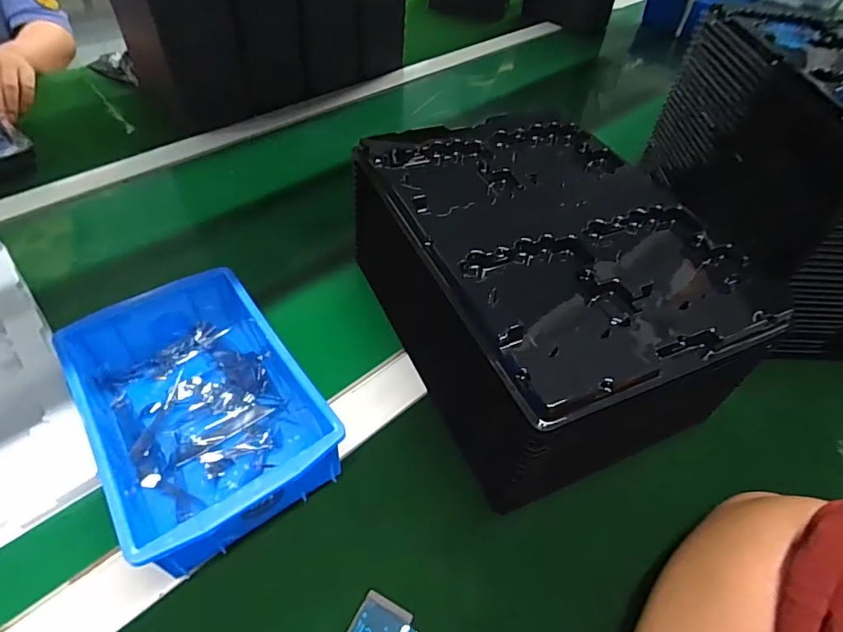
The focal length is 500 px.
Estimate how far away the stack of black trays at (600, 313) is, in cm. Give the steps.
Edge pixels: (390, 132), (583, 477)
Actual span ≈ 32.7 cm
Span in the image = √((583 − 390)² + (477 − 132)²) = 395 px
Distance from the camera = focal length × actual span / span in the image = 500 × 32.7 / 395 = 41.4 cm
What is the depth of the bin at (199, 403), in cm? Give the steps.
Edge pixels: (101, 309), (223, 553)
Actual span ≈ 19.4 cm
Span in the image = √((223 − 101)² + (553 − 309)²) = 273 px
Distance from the camera = focal length × actual span / span in the image = 500 × 19.4 / 273 = 35.5 cm
